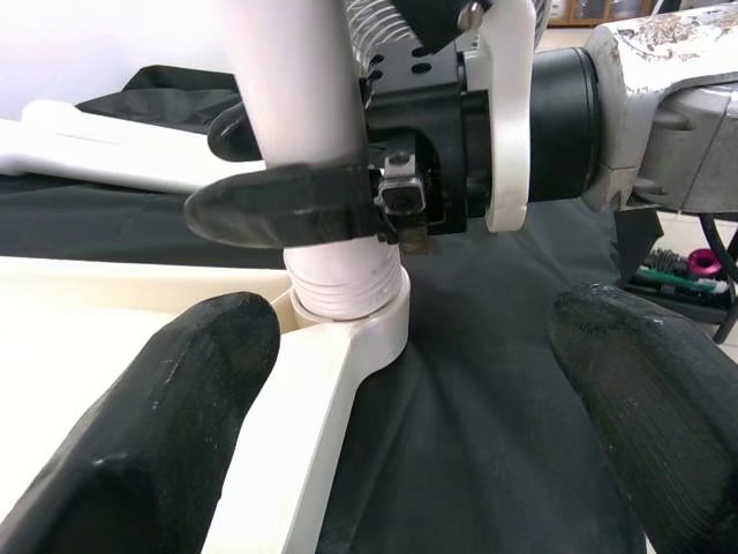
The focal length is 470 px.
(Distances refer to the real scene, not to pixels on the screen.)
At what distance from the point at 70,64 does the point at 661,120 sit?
548 mm

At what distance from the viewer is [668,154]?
135mm

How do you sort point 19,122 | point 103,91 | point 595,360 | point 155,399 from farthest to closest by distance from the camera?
1. point 103,91
2. point 19,122
3. point 595,360
4. point 155,399

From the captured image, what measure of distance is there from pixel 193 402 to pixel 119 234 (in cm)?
25.9

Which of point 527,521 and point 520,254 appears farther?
point 520,254

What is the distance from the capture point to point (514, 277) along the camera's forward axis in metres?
0.25

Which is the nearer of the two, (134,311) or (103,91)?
(134,311)

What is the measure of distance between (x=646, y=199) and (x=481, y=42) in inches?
3.02

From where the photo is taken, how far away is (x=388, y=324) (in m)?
0.19

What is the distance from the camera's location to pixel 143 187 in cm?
32.1

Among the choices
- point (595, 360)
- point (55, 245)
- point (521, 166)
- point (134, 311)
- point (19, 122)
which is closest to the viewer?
point (595, 360)

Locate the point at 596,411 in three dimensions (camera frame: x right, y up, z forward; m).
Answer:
(0.041, -0.024, 0.083)

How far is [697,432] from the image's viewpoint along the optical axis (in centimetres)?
6.0

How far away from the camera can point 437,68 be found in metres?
0.13

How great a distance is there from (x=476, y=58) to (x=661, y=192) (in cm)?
7.2

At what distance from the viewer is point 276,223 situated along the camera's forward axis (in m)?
0.14

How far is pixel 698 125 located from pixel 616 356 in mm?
88

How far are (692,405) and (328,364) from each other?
0.428ft

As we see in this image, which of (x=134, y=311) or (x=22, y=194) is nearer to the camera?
(x=134, y=311)

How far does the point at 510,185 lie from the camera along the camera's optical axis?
0.13m

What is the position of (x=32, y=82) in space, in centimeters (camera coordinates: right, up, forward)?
(-32.2, 18.6, 44.9)

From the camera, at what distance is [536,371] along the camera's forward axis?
7.88 inches

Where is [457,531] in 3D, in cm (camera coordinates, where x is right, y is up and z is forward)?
(2.8, -8.2, 15.0)
